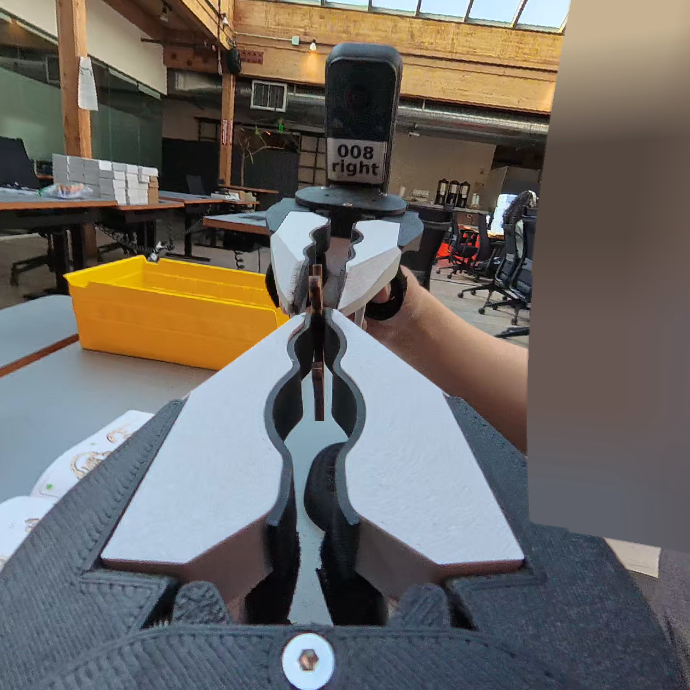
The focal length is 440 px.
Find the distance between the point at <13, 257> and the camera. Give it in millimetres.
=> 4241
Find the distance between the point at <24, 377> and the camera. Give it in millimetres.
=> 494
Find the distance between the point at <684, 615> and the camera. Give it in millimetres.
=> 308
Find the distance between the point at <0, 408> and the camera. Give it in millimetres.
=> 426
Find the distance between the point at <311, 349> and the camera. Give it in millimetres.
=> 128
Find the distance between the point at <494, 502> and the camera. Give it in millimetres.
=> 74
